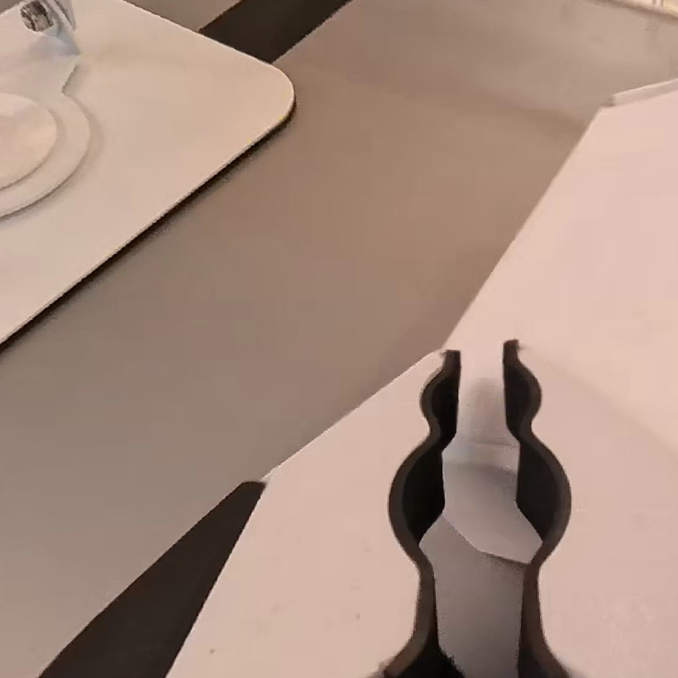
Depth to pixel [581, 337], please. (in cm) Reply in plain English.
Maybe 14.2 cm.
Camera-to-pixel [656, 669] range? (in cm) Reply in plain English.
Approximately 6.0 cm.
Give an estimate of the distance between pixel [541, 362] and pixel [656, 669]. (in cm) Reply in plain English.
About 6.6 cm, straight-line.
quick q: pixel [282, 212] under 20 cm from the cam? True or false?
false
From the camera's point of view, is pixel [519, 364] or pixel [301, 189] farther away? Reply in plain English.
That would be pixel [301, 189].
Please give distance of pixel [224, 393] from pixel [581, 337]. (in cm) Reply in plain English.
approx 13.2 cm
Which of pixel [224, 393] or pixel [541, 362] is the shorter distance from the camera? Reply in plain English.
Closer: pixel [541, 362]
Pixel [519, 364] from pixel [282, 212], distance? (in cm) Reply in plain English.
About 18.3 cm.
